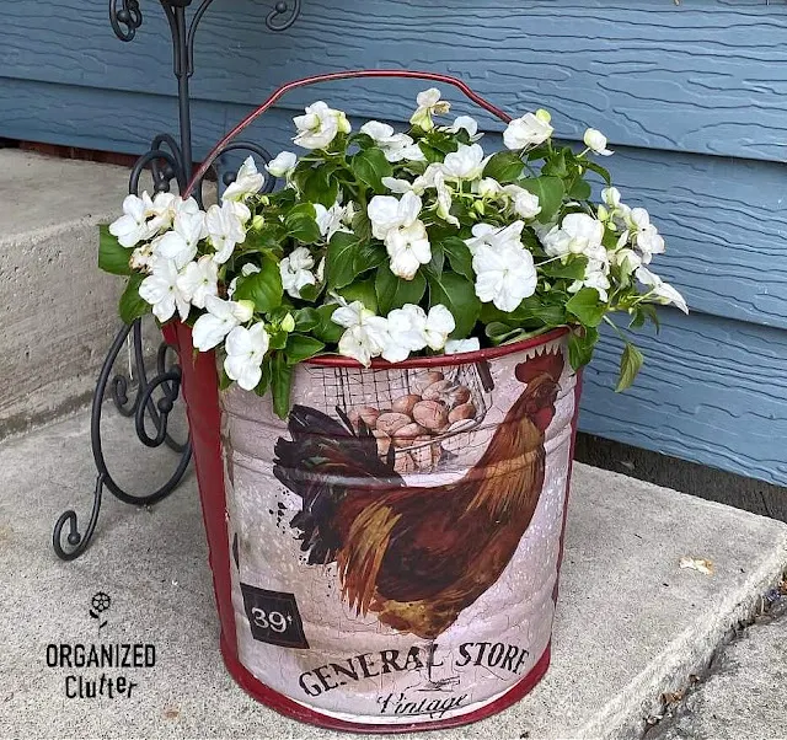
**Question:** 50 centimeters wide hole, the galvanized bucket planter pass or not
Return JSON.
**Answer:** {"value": true}

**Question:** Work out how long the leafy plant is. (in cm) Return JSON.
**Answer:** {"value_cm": 39.0}

